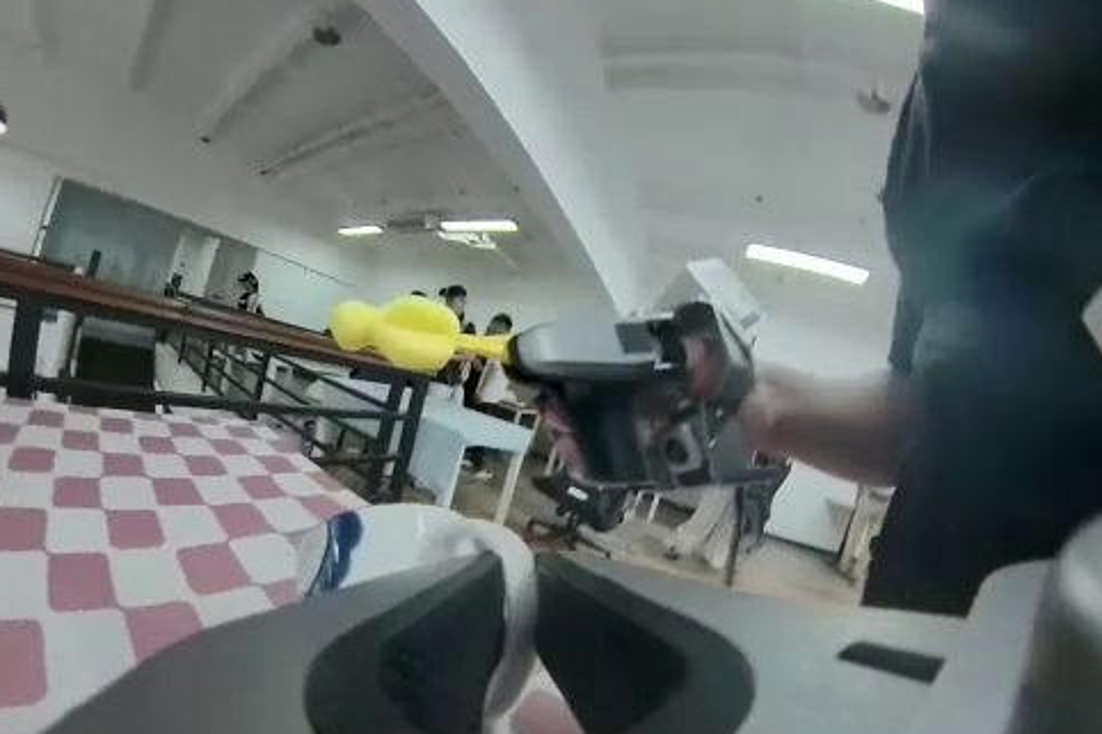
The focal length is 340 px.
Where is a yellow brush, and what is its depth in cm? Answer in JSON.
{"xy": [417, 332], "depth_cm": 15.3}
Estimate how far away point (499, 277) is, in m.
5.508
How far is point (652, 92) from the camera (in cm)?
208.3
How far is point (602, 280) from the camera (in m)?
2.987
